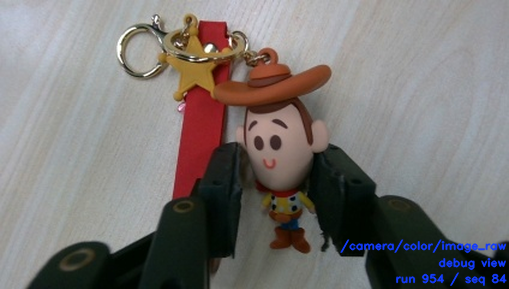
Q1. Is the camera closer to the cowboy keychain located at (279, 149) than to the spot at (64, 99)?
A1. Yep.

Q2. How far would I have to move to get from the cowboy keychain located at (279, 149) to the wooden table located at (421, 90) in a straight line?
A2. 72 mm.

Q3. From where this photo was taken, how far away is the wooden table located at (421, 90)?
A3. 107 mm.

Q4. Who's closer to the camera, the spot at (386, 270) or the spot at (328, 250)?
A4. The spot at (386, 270).

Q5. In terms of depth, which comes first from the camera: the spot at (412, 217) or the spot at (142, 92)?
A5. The spot at (412, 217).

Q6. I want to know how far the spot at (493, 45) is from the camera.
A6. 104 mm.

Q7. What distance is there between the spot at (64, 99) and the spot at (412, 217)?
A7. 142 mm.

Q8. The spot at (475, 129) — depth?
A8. 106 mm.

